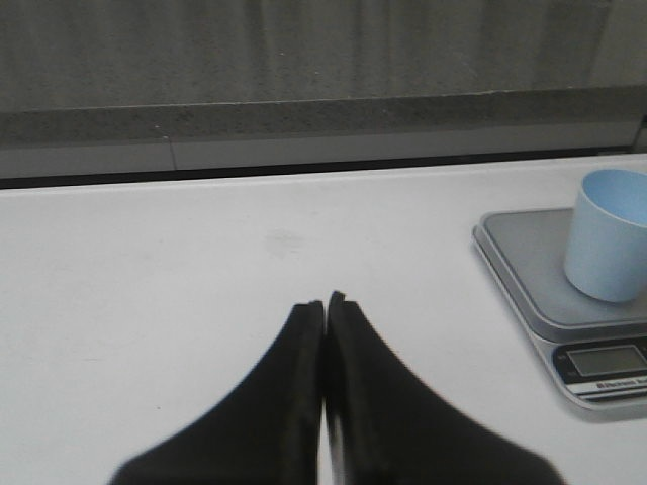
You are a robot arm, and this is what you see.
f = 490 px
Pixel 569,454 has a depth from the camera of 33.0 centimetres.
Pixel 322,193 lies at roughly 58.1 centimetres from the camera.
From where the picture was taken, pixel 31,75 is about 61.0 centimetres away.
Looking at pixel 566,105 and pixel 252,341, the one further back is pixel 566,105.
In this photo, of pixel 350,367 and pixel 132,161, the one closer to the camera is pixel 350,367.
